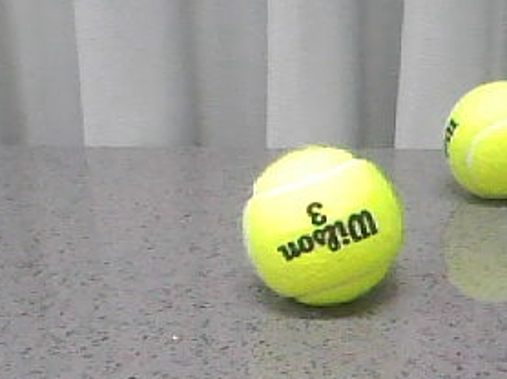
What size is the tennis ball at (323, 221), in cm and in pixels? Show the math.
Real span ~ 6.7 cm
Endpoints: (287, 295), (356, 157)
Span in pixels = sqrt((356 - 287)**2 + (295 - 157)**2) = 154 px
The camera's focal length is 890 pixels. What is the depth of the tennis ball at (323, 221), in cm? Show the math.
Depth = focal length * real span / span in pixels = 890 * 6.7 / 154 = 38.7 cm
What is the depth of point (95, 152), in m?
0.682
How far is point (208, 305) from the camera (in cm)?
41.0
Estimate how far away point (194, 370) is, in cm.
35.1
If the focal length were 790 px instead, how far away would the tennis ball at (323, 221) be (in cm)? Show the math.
Depth = focal length * real span / span in pixels = 790 * 6.7 / 154 = 34.4 cm
